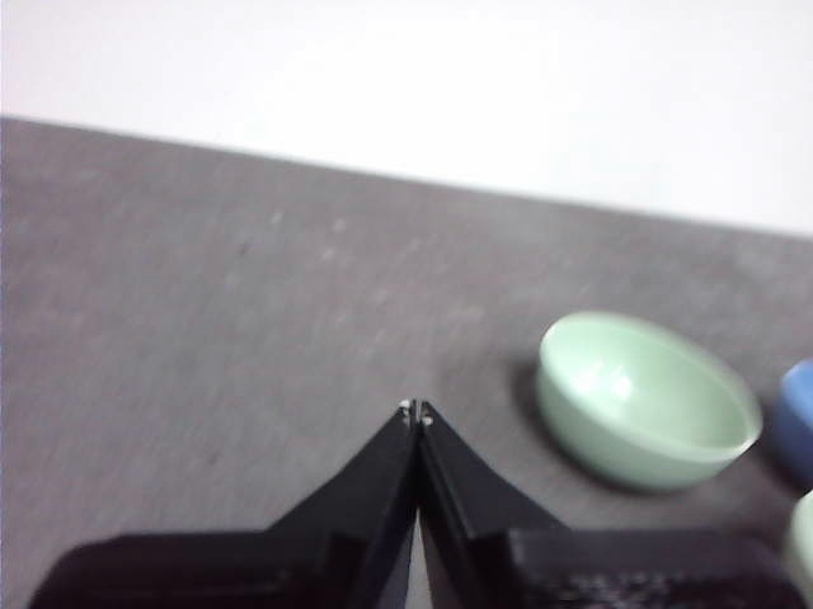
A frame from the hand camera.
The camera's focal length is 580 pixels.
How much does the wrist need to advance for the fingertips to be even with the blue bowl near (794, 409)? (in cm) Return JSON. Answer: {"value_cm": 23}
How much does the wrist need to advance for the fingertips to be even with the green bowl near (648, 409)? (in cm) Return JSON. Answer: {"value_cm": 25}
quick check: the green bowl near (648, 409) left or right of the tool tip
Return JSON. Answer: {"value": "right"}
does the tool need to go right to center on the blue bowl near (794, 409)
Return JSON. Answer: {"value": true}
